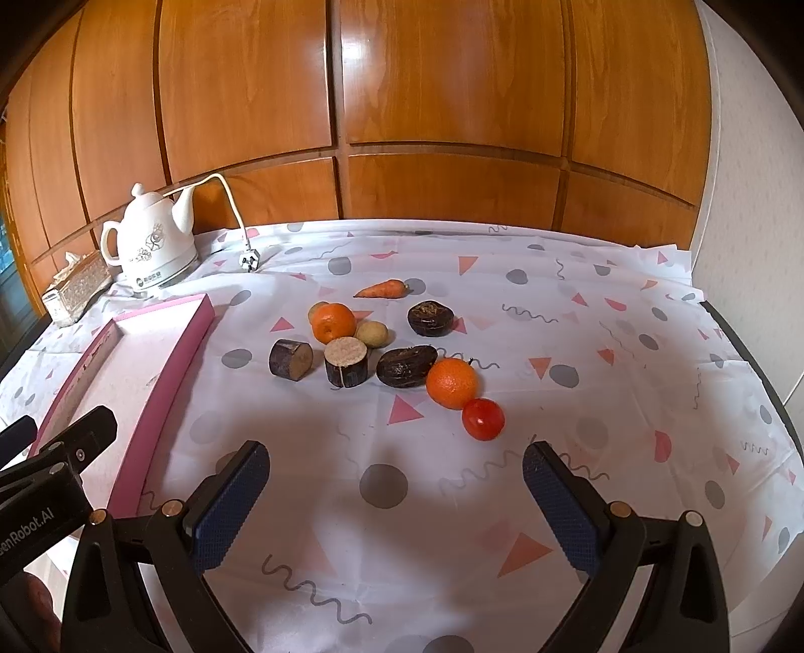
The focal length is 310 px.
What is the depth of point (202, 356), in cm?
26.8
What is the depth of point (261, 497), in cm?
16.8
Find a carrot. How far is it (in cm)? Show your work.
Location: (392, 289)
Edges: (364, 288), (408, 288)
Size in the image = 408 - 364 = 44 px
Real size ≈ 5.0 cm
Distance from the camera = focal length * real size / size in the image = 310 * 5.0 / 44 = 35.2 cm
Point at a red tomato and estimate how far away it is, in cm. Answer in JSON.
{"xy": [484, 418], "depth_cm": 19.8}
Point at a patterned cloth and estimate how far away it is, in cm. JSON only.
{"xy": [392, 531], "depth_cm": 15.5}
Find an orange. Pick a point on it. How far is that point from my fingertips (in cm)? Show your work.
Where the fingertips would meet: at (396, 435), depth ≈ 12.9 cm
Orange: at (450, 384), depth ≈ 21.2 cm
Ahead = object depth - fingertip depth = 21.2 - 12.9 = 8.3 cm
Right of the fingertips ≈ 3.8 cm
Down from the fingertips ≈ -1.3 cm
Total distance = sqrt(ahead^2 + right^2 + down^2) = sqrt(8.3^2 + 3.8^2 + (-1.3)^2) = 9.2 cm
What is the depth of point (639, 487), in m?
0.16
